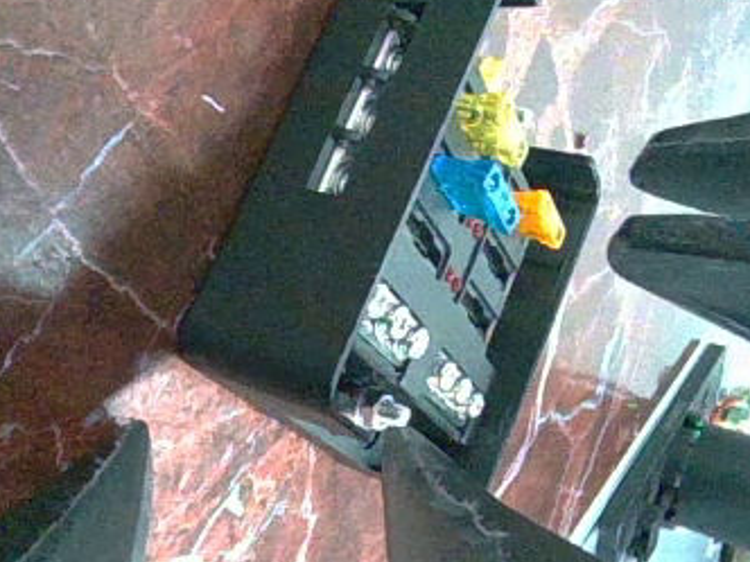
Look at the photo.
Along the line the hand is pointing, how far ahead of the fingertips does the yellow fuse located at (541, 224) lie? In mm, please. ~56 millimeters
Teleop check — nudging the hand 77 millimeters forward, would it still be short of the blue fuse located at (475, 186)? no
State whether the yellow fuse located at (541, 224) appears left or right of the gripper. right
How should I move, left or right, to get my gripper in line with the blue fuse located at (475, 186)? right
